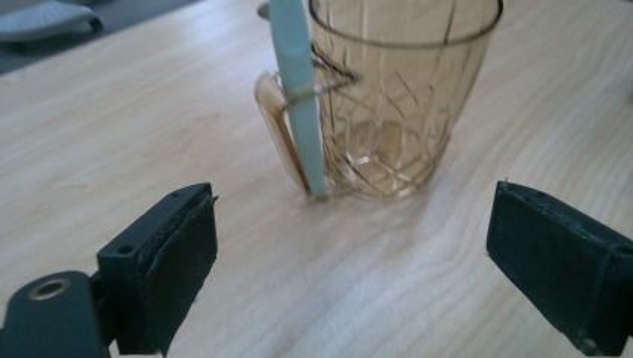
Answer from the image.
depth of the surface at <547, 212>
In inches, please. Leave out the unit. 2.9
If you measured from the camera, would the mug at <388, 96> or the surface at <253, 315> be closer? mug at <388, 96>
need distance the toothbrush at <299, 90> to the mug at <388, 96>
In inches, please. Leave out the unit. 1.4
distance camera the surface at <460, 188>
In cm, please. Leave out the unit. 19.2
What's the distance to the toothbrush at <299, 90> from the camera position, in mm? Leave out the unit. 118
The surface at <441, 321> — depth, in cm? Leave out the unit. 14.8
